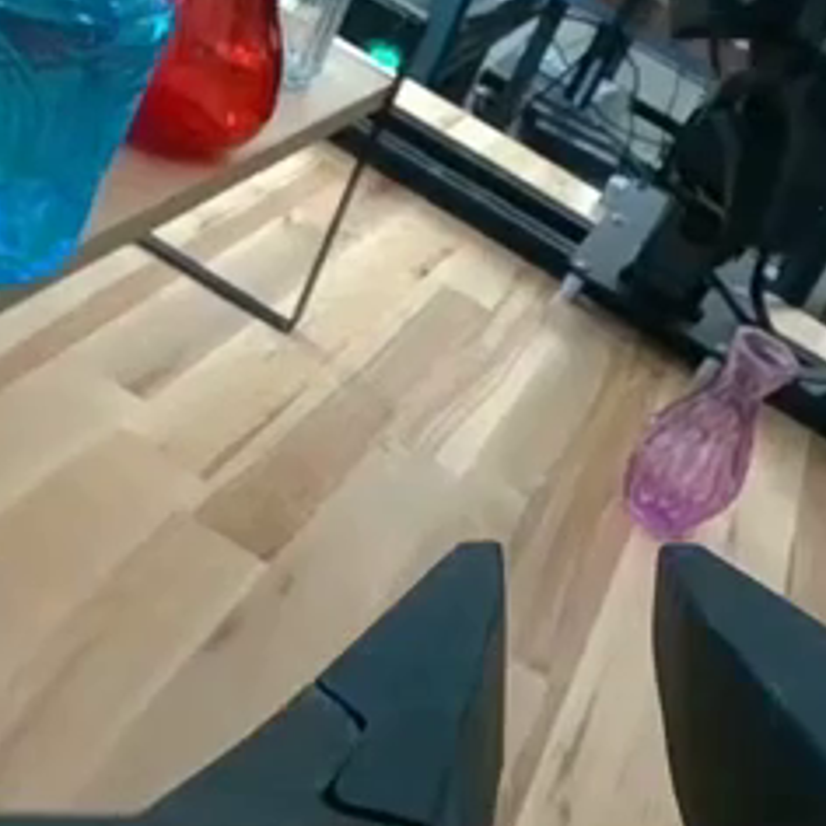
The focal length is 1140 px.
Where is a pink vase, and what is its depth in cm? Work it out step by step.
Pixel: (705, 442)
Edge pixels: (654, 537), (759, 328)
Apparent size = √((759 - 654)² + (537 - 328)²) = 234 px
Actual size ≈ 12.1 cm
Depth = focal length × actual size / apparent size = 1140 × 12.1 / 234 = 58.9 cm
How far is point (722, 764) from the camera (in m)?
0.083
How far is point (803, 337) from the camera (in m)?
0.876
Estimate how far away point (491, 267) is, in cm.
75.5
